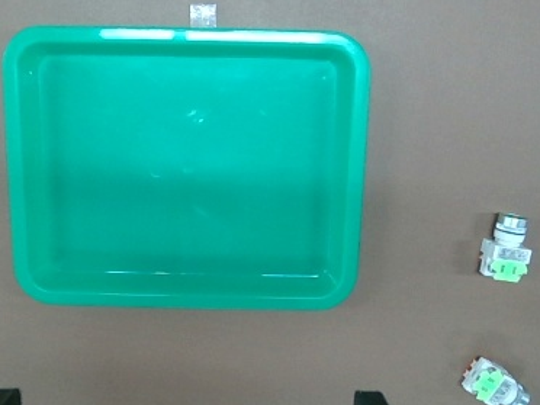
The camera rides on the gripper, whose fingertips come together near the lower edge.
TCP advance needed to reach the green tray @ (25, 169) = 368 mm.
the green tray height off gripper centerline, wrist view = 50 mm up.
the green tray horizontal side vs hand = Left.
